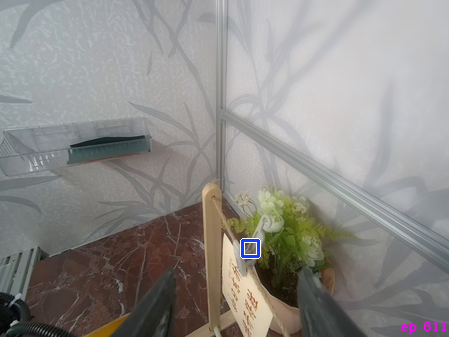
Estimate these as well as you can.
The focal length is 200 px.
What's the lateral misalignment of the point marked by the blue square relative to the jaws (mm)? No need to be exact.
Estimate: 15 mm to the right.

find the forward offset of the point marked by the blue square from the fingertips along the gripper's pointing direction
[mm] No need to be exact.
That'd be 95 mm.

